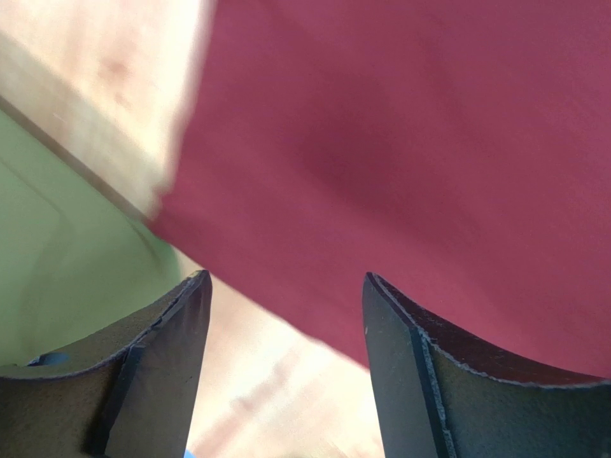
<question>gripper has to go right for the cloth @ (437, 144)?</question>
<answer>yes</answer>
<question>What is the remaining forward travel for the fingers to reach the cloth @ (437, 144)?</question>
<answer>approximately 85 mm</answer>
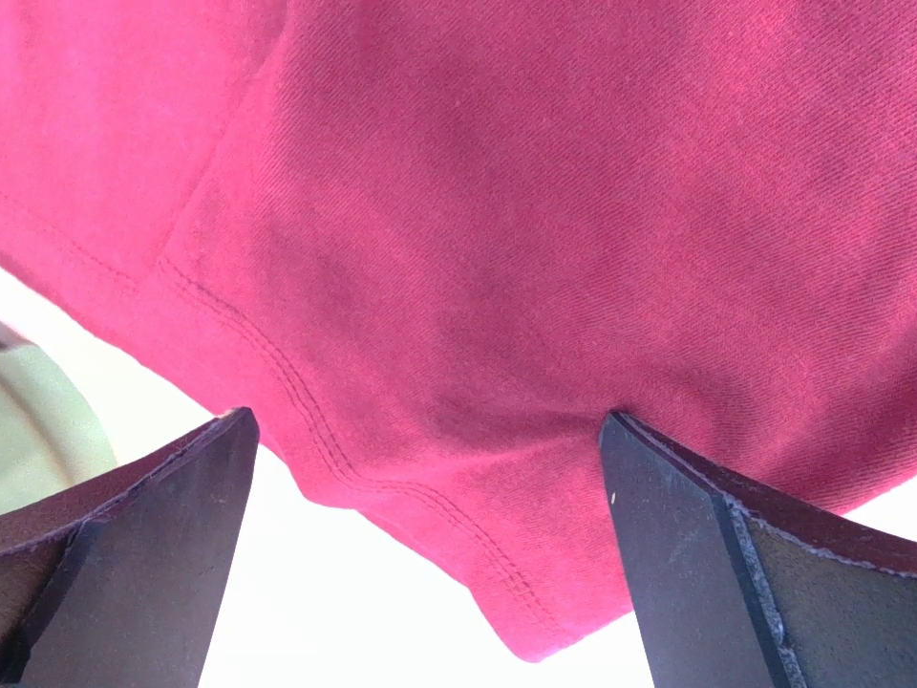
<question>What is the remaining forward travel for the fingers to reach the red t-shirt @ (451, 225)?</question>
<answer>approximately 30 mm</answer>
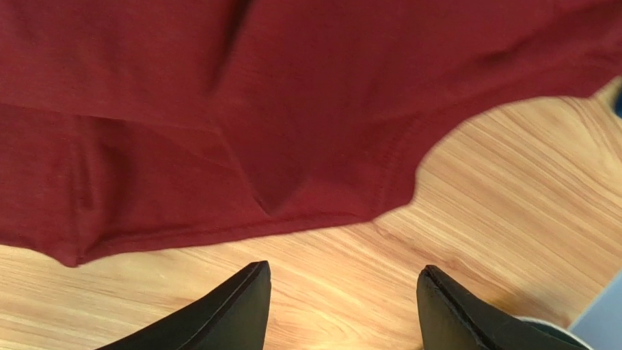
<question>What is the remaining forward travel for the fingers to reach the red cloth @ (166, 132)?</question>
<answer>approximately 86 mm</answer>
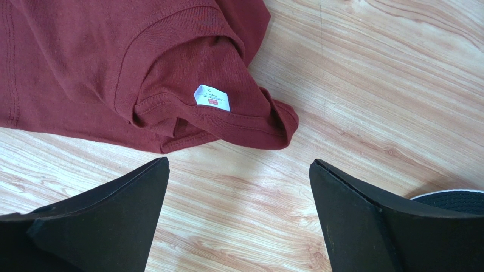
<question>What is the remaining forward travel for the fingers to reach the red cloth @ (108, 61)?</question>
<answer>approximately 95 mm</answer>
